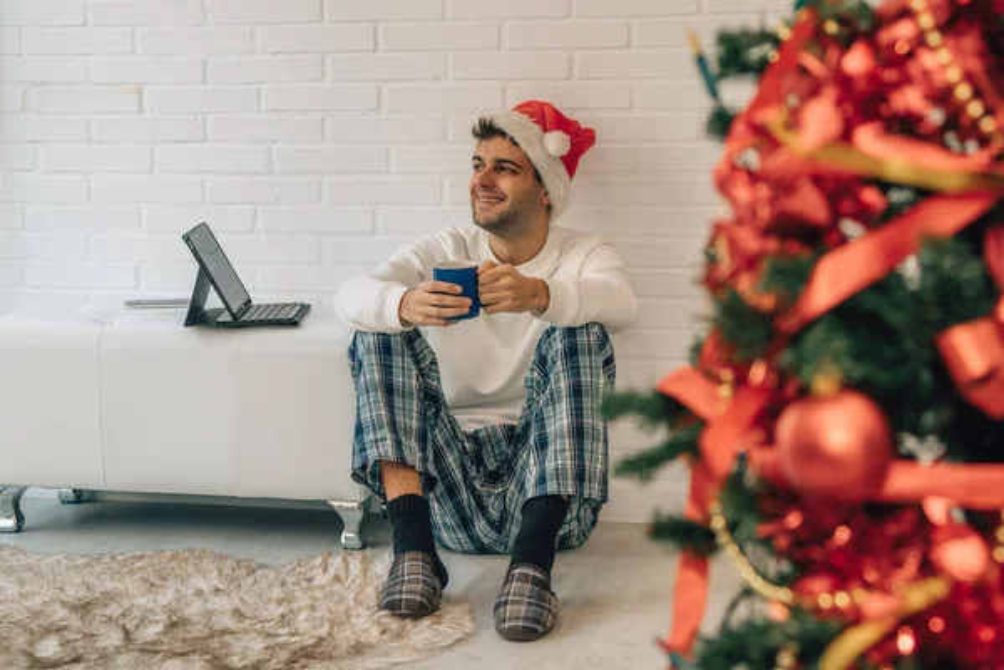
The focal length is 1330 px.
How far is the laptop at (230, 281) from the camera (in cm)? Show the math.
Opposite edges: (187, 306), (310, 306)
Physical size ≈ 27.4 cm
Size in pixels = 310 − 187 = 123 px
Distance = focal length × physical size ÷ size in pixels = 1330 × 27.4 ÷ 123 = 296.3 cm
